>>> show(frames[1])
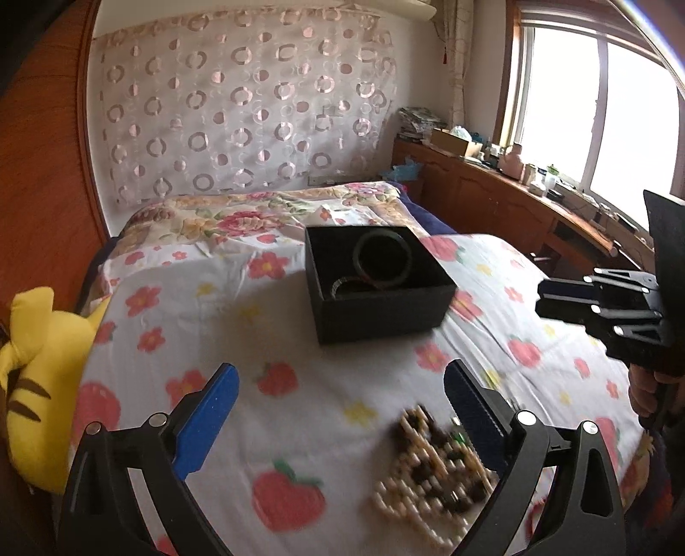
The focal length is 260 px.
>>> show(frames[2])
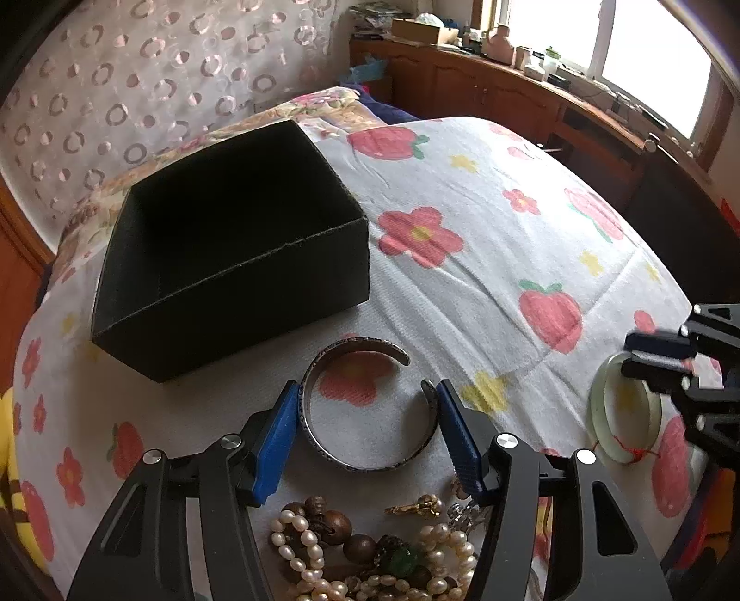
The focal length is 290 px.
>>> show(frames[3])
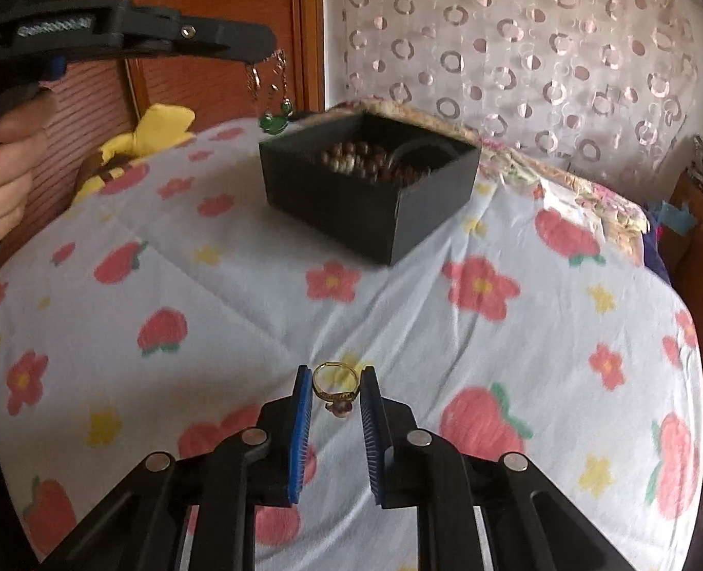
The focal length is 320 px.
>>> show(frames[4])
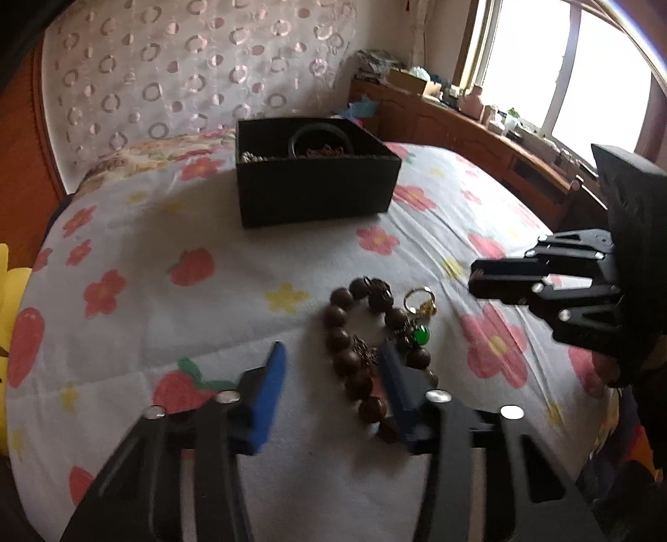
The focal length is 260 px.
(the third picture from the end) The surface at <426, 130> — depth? 26.5 cm
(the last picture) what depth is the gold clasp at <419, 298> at 17.1 cm
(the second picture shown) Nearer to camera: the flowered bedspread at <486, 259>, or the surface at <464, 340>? The surface at <464, 340>
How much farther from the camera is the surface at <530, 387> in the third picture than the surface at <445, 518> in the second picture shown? 5.1 cm
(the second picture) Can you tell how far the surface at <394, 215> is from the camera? 18.7 cm
